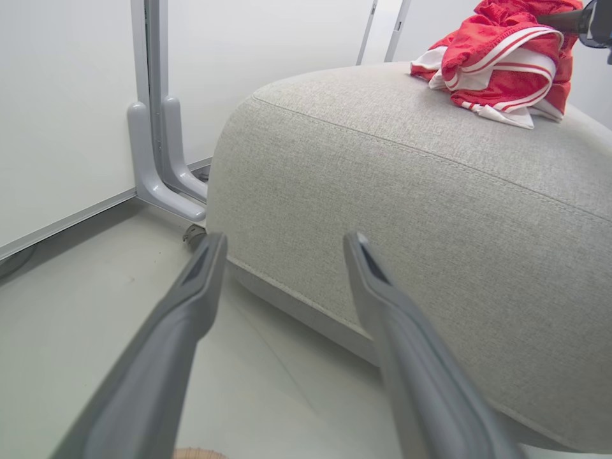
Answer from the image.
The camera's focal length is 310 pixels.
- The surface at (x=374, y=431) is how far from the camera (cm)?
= 41.0
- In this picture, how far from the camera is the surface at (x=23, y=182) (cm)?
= 40.9
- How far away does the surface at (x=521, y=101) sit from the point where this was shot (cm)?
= 32.1
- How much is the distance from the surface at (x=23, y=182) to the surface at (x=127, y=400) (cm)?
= 51.6
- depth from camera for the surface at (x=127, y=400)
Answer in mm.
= 55
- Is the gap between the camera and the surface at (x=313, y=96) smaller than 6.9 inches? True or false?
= false
